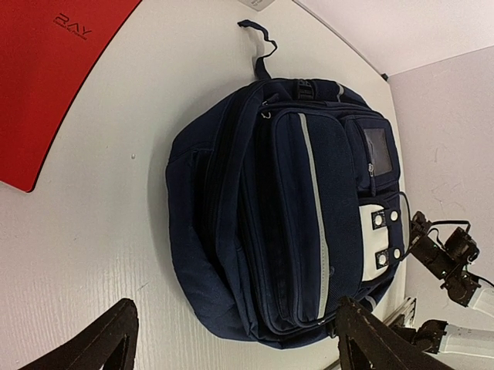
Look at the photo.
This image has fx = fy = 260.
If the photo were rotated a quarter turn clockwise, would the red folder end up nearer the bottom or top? Top
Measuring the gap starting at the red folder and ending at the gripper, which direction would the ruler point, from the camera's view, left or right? Right
